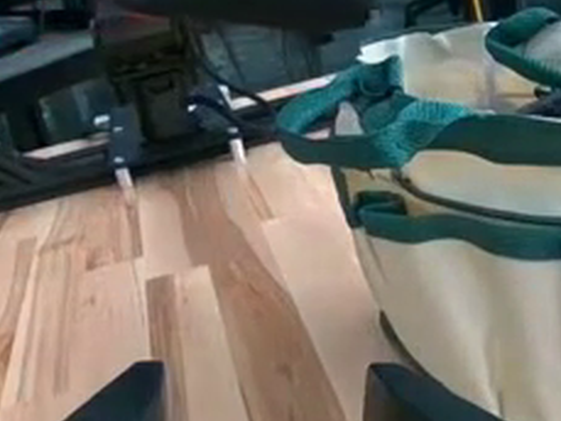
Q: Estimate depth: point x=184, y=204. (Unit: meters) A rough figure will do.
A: 0.64
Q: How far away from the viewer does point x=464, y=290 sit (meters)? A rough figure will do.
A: 0.28
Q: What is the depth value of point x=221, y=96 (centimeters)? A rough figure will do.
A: 75
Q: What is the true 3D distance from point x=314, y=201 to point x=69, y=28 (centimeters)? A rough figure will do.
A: 79
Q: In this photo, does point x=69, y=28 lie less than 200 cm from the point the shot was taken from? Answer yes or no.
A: Yes
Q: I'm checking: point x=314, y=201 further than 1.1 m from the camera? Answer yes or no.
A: No
